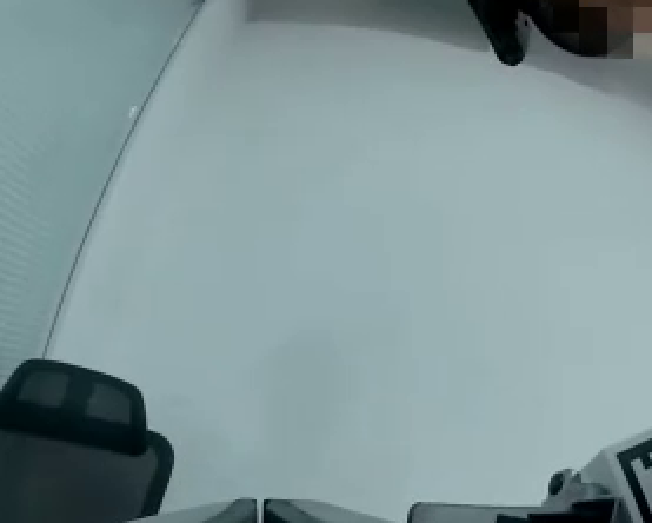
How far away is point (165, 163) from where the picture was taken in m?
1.177

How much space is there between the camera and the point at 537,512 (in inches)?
6.83

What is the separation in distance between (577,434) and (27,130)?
1668 mm

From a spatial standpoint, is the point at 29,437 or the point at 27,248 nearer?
the point at 29,437

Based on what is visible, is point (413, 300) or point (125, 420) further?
point (413, 300)

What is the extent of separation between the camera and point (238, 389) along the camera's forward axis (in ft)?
3.088

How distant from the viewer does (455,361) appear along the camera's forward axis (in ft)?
3.251

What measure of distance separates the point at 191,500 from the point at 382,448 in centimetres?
57.4

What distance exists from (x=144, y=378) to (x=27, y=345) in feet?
1.172

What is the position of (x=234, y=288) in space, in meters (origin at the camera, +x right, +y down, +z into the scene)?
(-0.274, 0.078, 1.043)

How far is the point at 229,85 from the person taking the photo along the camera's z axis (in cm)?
135.0

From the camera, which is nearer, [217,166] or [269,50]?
[217,166]

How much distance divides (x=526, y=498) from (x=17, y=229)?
152.3 cm

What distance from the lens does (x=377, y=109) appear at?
4.290ft

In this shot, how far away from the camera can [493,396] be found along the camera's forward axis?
37.73 inches

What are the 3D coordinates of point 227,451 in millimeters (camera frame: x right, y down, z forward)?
(-268, 534, 881)

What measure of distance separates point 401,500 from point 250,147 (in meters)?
1.223

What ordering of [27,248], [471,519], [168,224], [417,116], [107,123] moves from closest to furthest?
[471,519]
[27,248]
[107,123]
[168,224]
[417,116]

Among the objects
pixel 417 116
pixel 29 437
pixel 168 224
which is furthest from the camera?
pixel 417 116

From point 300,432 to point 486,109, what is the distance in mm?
1320

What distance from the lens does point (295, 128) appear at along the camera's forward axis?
4.160 feet

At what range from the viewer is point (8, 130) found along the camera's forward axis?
565 millimetres

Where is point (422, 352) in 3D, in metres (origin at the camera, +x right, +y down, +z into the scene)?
(0.281, 0.252, 0.998)
